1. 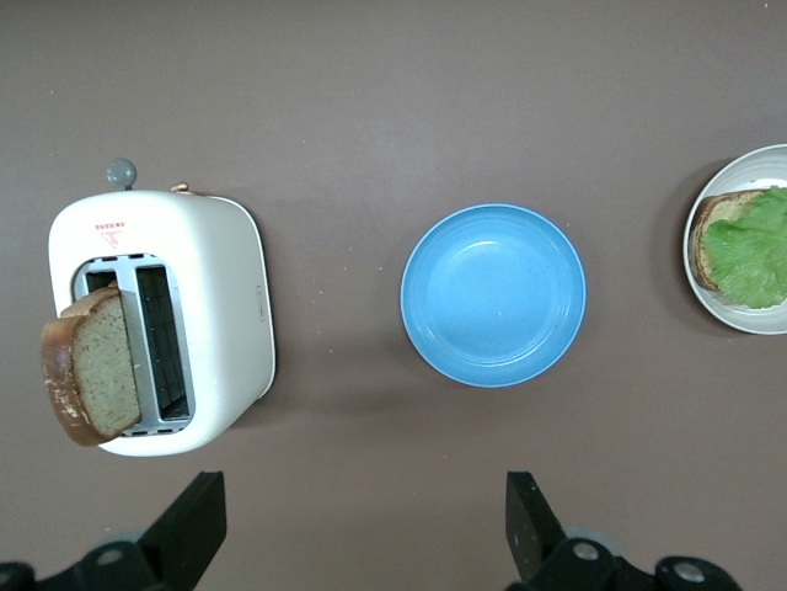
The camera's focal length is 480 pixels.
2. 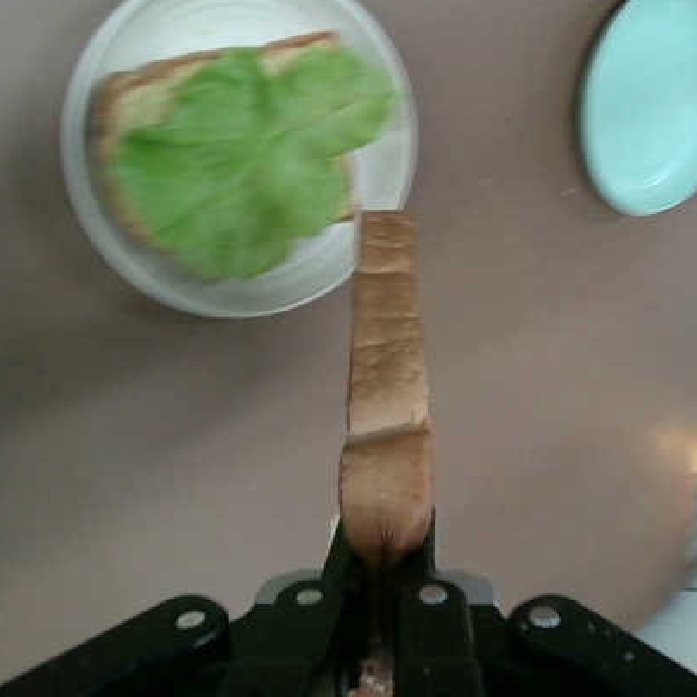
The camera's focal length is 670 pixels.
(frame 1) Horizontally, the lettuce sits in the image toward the right.
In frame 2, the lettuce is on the left.
